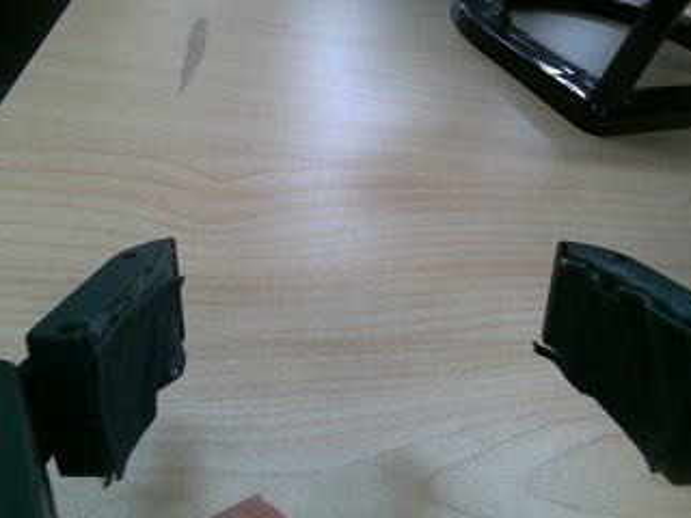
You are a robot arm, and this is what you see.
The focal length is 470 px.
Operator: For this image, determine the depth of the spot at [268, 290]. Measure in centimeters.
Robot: 14.9 cm.
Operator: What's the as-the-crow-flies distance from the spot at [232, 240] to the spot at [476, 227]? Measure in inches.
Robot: 3.8 in.
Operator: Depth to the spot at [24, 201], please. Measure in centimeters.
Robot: 15.3 cm.
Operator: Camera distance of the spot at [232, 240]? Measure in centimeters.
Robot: 16.0 cm.
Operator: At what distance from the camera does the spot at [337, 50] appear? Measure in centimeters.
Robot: 28.5 cm.
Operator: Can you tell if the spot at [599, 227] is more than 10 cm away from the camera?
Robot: Yes.
